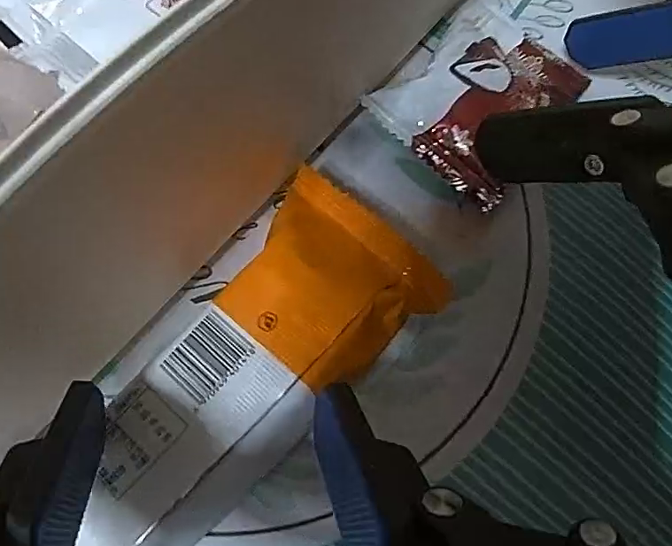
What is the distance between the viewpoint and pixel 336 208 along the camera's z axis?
141mm

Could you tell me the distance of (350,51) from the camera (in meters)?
0.132

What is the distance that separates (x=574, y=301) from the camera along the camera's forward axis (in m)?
0.154

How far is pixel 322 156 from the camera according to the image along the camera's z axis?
0.163 meters

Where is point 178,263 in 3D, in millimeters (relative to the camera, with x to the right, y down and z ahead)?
(-37, -2, 126)

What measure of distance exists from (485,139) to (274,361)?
0.076 meters

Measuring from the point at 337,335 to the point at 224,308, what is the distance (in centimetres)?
2.9

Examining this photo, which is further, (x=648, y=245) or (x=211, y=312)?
(x=648, y=245)

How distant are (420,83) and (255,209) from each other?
71mm

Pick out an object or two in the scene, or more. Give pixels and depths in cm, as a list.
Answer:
- white bin (118,227): 9.2 cm
- orange-and-white packet (277,334): 13.3 cm

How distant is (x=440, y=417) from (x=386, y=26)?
107mm

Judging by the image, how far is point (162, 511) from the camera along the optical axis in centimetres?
12.0

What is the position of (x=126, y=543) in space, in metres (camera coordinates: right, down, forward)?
(-0.048, 0.068, 0.116)

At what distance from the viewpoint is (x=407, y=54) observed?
0.176 m

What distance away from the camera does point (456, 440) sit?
139 millimetres

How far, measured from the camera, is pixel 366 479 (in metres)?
0.086

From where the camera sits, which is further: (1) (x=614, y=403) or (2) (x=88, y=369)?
(1) (x=614, y=403)
